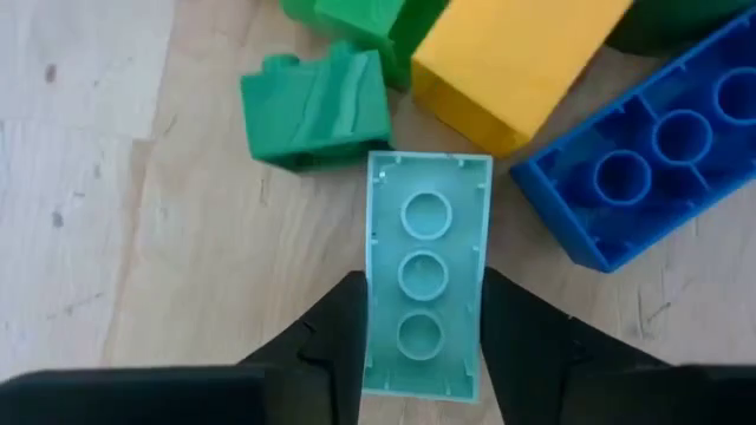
Operator: Knock the green block at (x=315, y=105) into the blue block at (x=429, y=188): which way does the blue block at (x=429, y=188) go on camera, left or right?
Robot: right
Operator: Moving leftward in the image from the blue block at (x=429, y=188), is the gripper heading away from or toward the green block at (x=315, y=105)?
Robot: toward
